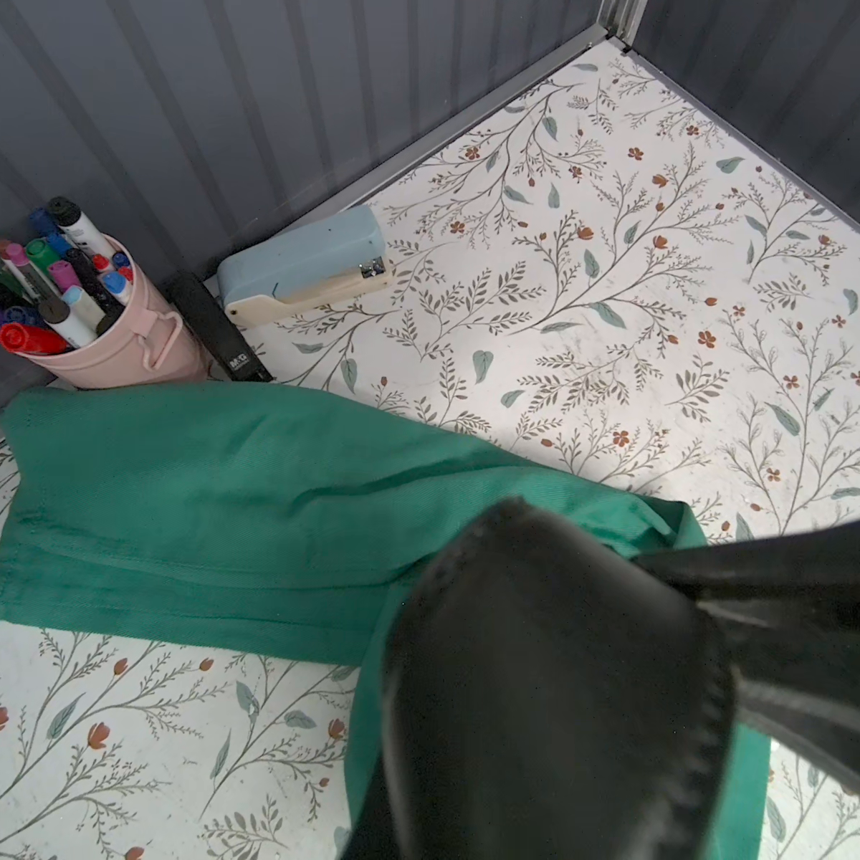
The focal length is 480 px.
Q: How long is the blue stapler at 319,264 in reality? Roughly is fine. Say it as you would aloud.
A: fourteen centimetres
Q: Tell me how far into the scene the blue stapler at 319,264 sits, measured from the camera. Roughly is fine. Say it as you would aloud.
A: forty-one centimetres
